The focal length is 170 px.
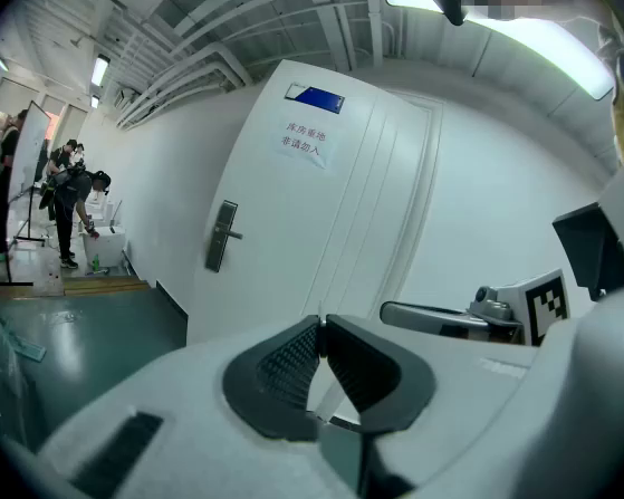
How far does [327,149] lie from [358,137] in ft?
0.553

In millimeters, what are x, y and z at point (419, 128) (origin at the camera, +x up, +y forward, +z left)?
(645, 683, -583)

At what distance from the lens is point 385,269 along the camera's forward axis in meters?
0.780

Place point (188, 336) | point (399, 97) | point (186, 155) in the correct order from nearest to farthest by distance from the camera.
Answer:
point (399, 97) → point (188, 336) → point (186, 155)

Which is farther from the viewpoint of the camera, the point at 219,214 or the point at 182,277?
the point at 182,277

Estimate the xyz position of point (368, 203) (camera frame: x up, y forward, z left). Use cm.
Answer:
(21.0, 73.4, -26.3)

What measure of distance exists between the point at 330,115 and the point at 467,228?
0.832m

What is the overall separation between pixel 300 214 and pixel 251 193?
0.243m

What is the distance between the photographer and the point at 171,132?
142.8cm

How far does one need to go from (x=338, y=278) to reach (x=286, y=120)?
794mm

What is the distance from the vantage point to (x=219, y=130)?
1174 mm

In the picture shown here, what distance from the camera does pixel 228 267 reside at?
0.751 m

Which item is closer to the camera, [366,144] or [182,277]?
[366,144]

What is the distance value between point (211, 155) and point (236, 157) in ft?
2.695

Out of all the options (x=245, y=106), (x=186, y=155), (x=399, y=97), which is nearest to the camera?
(x=399, y=97)

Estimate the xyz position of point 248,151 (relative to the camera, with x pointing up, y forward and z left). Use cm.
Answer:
(45.0, 67.7, 29.8)

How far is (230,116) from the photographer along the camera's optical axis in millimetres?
1138

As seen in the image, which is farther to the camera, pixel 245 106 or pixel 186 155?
pixel 186 155

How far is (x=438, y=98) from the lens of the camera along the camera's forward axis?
614 millimetres

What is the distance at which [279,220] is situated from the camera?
2.396ft

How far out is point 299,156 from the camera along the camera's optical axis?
69.0 centimetres

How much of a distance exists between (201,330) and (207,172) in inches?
47.83

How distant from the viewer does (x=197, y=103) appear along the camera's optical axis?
1287 millimetres
